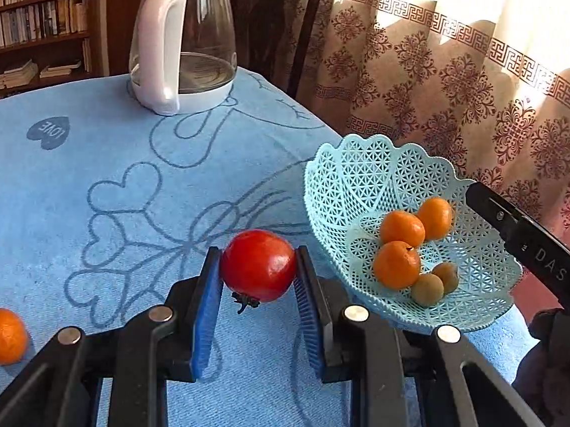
Taking depth into account, the blue tablecloth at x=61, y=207 and the red tomato at x=259, y=265 are 22.6 centimetres apart.
The red tomato has a width of 2.8 centimetres.
The distance from the camera to the kettle comes out to 33.9 centimetres.
